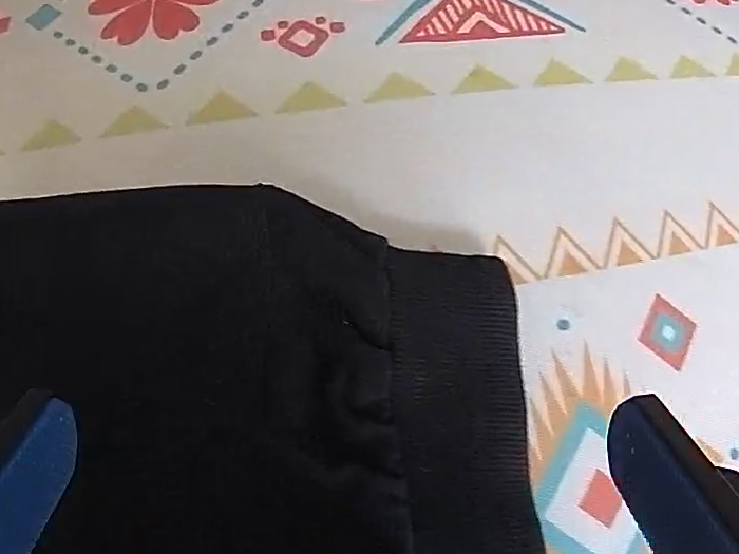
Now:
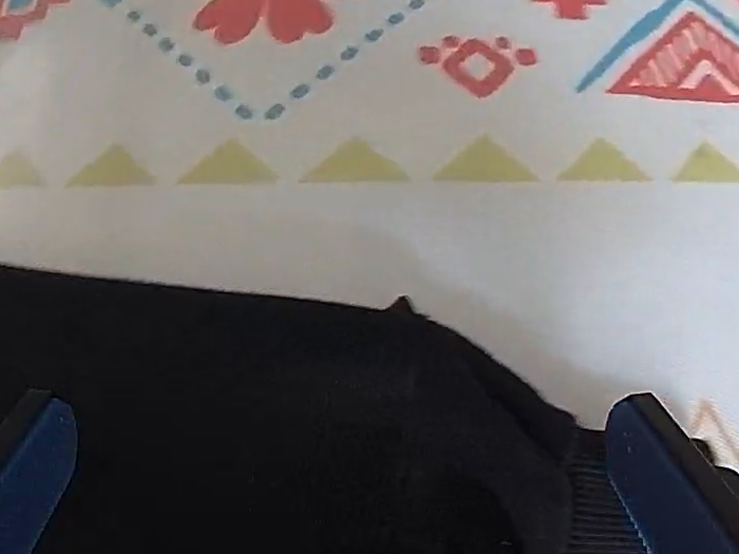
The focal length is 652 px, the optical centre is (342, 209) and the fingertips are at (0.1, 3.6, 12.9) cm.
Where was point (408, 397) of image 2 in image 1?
[266, 234]
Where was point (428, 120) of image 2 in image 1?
[270, 76]
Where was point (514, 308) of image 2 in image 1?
[339, 182]
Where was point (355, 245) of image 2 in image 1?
[225, 157]
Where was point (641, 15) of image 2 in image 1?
out of view
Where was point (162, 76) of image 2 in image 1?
[81, 71]
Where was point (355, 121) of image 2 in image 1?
[219, 83]
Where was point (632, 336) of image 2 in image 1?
[432, 195]
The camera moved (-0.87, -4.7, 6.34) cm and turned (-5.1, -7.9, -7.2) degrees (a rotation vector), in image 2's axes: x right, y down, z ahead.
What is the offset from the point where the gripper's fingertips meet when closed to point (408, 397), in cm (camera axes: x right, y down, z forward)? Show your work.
Same point in image 1: (266, 234)
Lens distortion: small
Corrected for the turn = (266, 234) rotated by (5.1, 7.9, 7.2) degrees = (357, 172)
Disparity in y = 172 - 397 = -225 px
Pixels from centre = 172 - 209 = -37 px
Depth = (focal length * move down - pixels from centre * move ahead) / disparity = (652 * (-4.7) - (-37) * 6.34) / (-225) = (-3064.4 - (-234.58)) / (-225) = -2829.82 / (-225) = 12.6 cm
Right of the camera = (x - centre x) * depth / focal length = (408 - 342) * 12.6 / 652 = 1.3 cm
Down from the camera = (y - centre y) * depth / focal length = (397 - 209) * 12.6 / 652 = 3.6 cm
Offset = (right, down, depth) - fingertips = (1.3, 3.6, 12.6) - (0.1, 3.6, 12.9) = (1.2, 0.0, -0.3) cm
Is that point where the fingertips would close? yes
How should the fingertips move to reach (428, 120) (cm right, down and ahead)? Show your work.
Same point in image 1: (270, 76)
Lens distortion: small
Corrected for the turn = (270, 76) rotated by (5.1, 7.9, 7.2) degrees = (381, 12)
Disparity in y = 12 - 120 = -108 px
Pixels from centre = 12 - 209 = -197 px
Depth = (focal length * move down - pixels from centre * move ahead) / disparity = (652 * (-4.7) - (-197) * 6.34) / (-108) = (-3064.4 - (-1248.98)) / (-108) = -1815.42 / (-108) = 16.8 cm
Right of the camera = (x - centre x) * depth / focal length = (428 - 342) * 16.8 / 652 = 2.2 cm
Down from the camera = (y - centre y) * depth / focal length = (120 - 209) * 16.8 / 652 = -2.3 cm
Offset = (right, down, depth) - fingertips = (2.2, -2.3, 16.8) - (0.1, 3.6, 12.9) = (2.1, -5.9, 3.9) cm
Is that point where the fingertips would close? no
